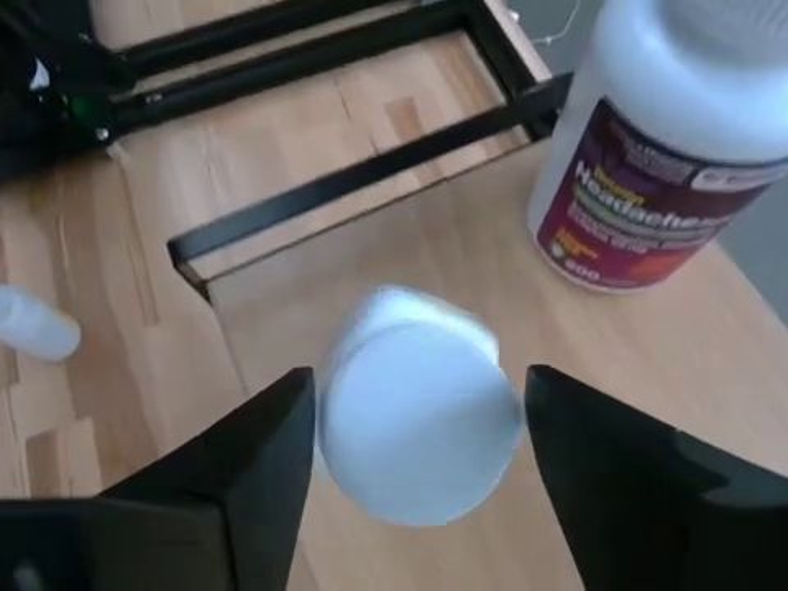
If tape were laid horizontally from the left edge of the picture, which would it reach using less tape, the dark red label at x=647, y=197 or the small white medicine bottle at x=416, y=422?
the small white medicine bottle

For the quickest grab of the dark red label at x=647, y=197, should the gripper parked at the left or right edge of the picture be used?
right

